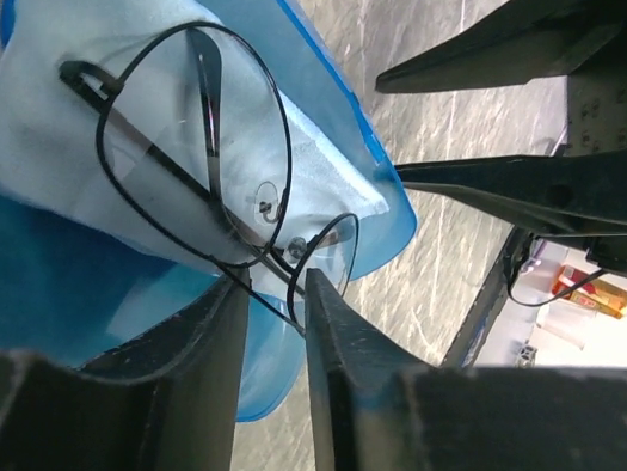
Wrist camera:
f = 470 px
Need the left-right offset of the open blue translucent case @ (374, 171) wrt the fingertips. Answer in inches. Around 1.3 inches right.
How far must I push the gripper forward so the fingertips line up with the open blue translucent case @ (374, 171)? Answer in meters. Still 0.032 meters.
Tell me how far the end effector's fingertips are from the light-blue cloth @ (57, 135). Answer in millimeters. About 78 millimeters straight-line.
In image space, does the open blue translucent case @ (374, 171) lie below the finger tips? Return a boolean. False.
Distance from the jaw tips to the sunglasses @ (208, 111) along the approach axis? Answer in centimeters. Close to 1.0 centimeters.
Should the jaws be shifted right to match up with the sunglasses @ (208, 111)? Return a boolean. False
